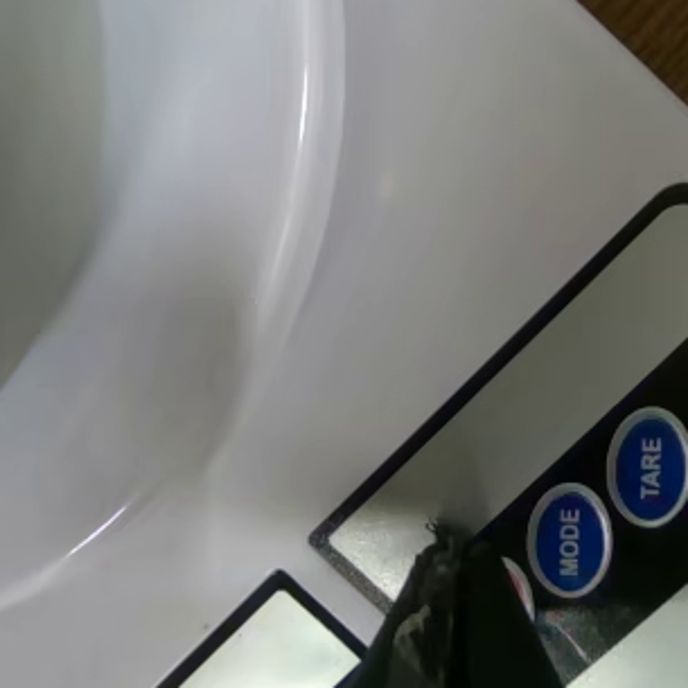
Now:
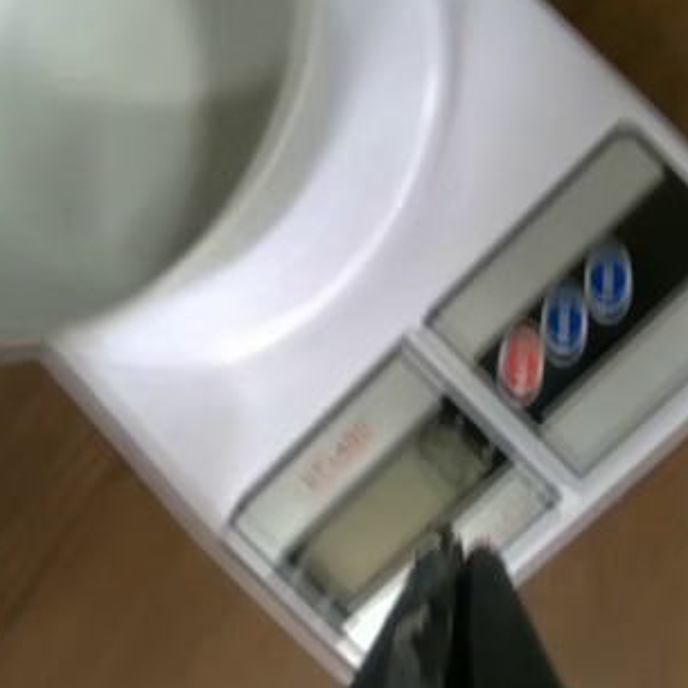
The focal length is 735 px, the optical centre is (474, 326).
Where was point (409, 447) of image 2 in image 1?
out of view
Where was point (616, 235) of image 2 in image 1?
[664, 390]
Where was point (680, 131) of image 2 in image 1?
out of view
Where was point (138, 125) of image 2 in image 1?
out of view
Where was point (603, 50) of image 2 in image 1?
[632, 40]
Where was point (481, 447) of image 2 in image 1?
out of view
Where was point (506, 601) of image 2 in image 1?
on the gripper
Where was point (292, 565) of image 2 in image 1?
out of view
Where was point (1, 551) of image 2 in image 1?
out of view
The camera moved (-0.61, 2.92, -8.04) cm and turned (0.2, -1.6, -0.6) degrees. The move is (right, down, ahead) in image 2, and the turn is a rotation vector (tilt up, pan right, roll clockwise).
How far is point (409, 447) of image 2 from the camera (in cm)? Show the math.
In image 1: out of view, so can't triangulate
Depth ≈ 18.3 cm
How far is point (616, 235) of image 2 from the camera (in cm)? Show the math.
In image 1: (664, 390)
Lens distortion: small
Without the rotation = (664, 390) rotated by (-0.2, 1.6, 0.6) degrees = (685, 395)
Parallax in y = 395 - 235 = 160 px
Pixels from centre = 395 - 326 = 69 px
Depth = (focal length * move down - pixels from centre * move ahead) / parallax = (735 * 2.92 - 69 * (-8.04)) / 160 = (2146.2 - (-554.76)) / 160 = 2700.96 / 160 = 16.9 cm
